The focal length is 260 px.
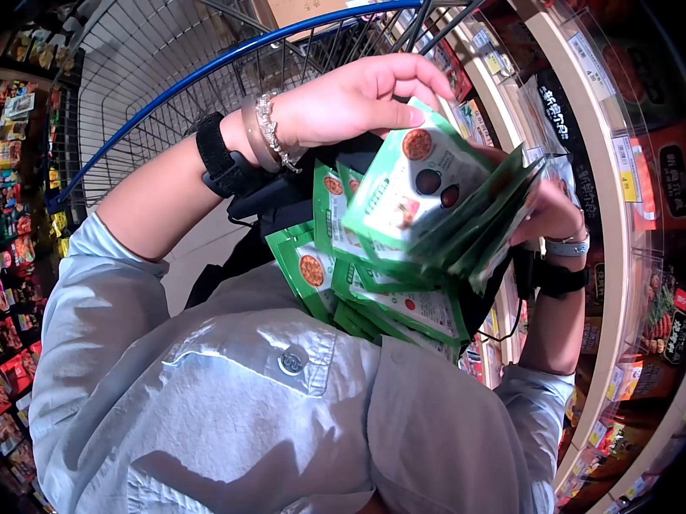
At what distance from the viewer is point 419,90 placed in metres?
0.162

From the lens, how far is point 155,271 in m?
0.197

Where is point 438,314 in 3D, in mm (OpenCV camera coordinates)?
(94, 57, 244)

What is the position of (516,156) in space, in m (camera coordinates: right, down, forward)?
(0.123, -0.070, 0.145)

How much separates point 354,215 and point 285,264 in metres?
0.067

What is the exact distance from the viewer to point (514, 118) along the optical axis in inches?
13.51

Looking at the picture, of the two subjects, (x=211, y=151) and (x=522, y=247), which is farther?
(x=522, y=247)

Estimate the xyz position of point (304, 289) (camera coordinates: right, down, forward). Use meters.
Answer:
(-0.030, 0.025, 0.200)

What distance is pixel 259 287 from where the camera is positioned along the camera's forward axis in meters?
0.270

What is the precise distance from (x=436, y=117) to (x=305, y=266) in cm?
15.4

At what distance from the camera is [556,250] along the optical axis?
219 millimetres

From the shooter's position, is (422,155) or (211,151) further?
(422,155)

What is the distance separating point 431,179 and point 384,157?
0.146 feet

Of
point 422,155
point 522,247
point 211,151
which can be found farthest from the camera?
point 522,247

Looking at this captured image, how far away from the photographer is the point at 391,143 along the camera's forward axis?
186 mm

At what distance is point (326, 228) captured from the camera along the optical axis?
219 millimetres

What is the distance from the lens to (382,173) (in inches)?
7.72

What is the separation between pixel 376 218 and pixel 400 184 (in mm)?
34

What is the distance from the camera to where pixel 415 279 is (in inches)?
10.26

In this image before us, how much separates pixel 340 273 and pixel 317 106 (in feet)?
0.426

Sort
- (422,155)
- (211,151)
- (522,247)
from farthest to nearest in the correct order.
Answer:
(522,247)
(422,155)
(211,151)

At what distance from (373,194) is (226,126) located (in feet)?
0.402

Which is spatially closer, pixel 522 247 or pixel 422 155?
pixel 422 155
